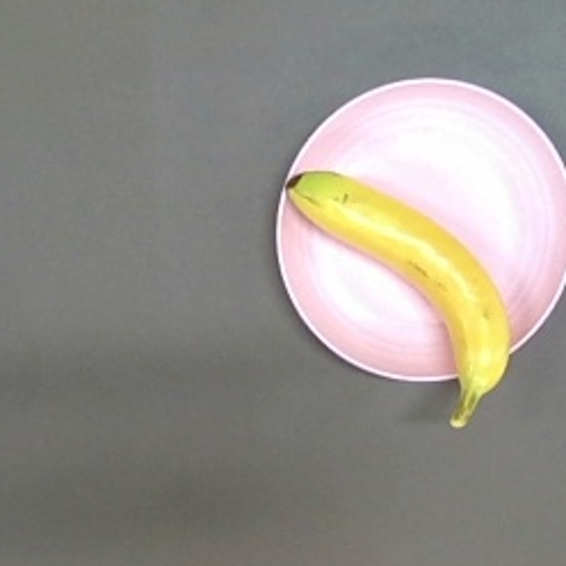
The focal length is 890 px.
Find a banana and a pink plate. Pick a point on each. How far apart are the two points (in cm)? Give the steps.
Banana: at (352, 211), depth ≈ 56.6 cm
Pink plate: at (443, 147), depth ≈ 59.0 cm
Offset across the image ≈ 7.9 cm
Depth offset = 59.0 - 56.6 = 2.4 cm
Distance = sqrt(offset across the image^2 + depth offset^2) = sqrt(7.9^2 + 2.4^2) = 8.3 cm
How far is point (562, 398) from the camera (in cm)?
62.9
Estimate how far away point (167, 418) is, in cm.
64.3
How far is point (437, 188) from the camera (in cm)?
59.6
